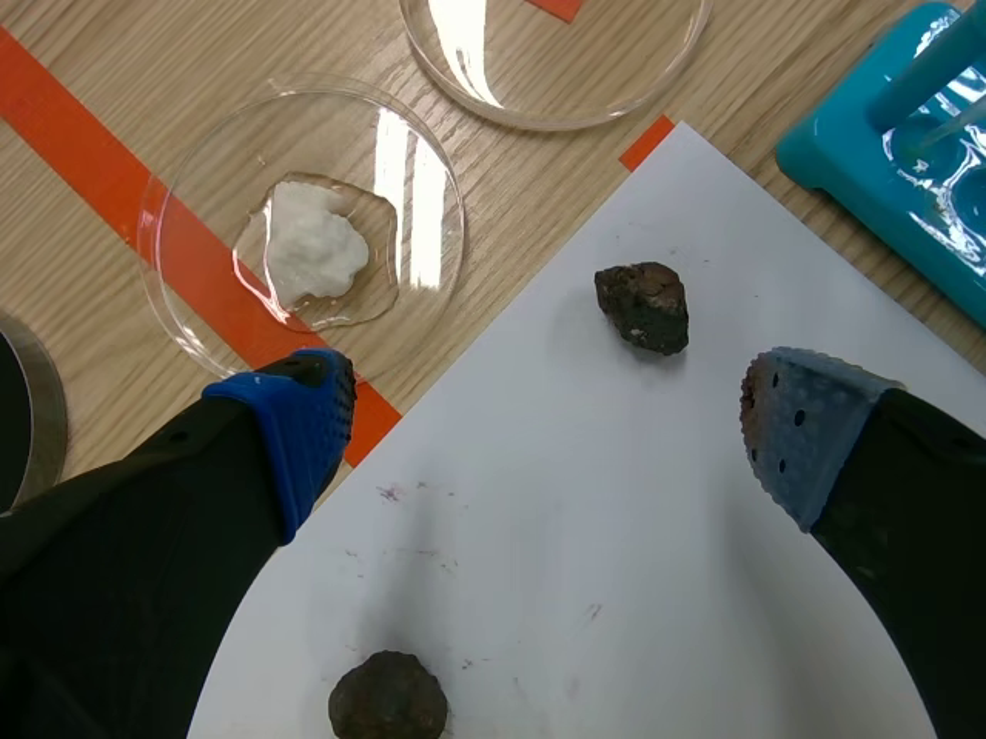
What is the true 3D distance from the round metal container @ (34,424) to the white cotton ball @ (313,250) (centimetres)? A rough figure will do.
approx. 9 centimeters
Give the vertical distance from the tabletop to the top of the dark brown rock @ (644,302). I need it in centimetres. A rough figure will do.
approx. 2 centimeters
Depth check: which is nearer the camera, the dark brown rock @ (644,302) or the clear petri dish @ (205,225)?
the dark brown rock
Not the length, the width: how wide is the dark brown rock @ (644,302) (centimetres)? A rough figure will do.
approx. 2 centimeters
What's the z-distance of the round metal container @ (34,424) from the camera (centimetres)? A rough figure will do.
approx. 17 centimeters
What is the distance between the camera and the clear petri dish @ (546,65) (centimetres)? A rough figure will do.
approx. 18 centimeters
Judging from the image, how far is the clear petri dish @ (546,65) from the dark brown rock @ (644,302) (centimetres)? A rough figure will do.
approx. 8 centimeters
